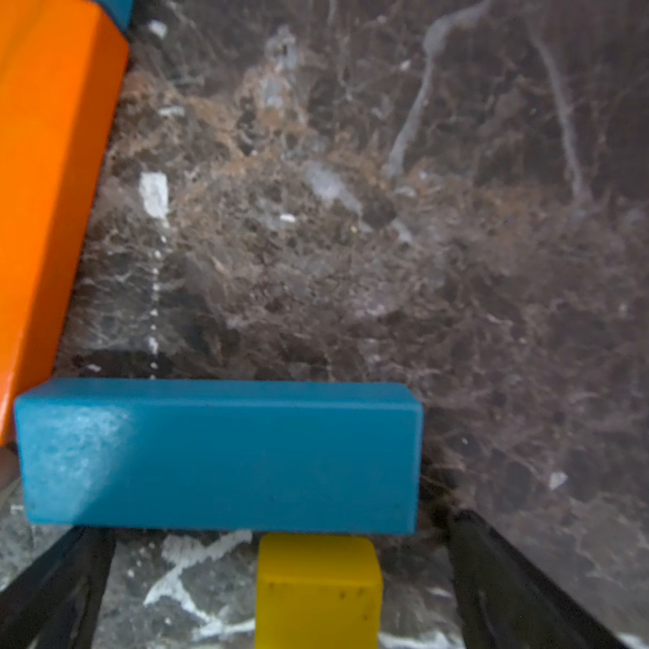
the blue body block near (137, 454) distance (gripper tips) (centimeters):
4.3
the yellow block near (320, 582) offset from gripper (L/R) (centimeters):
right by 0.9
lateral move to align with the orange block near (35, 57) (centimeters):
left by 4.7
the orange block near (35, 57) offset above or below gripper aim (wrist camera) (centimeters):
up by 10.0
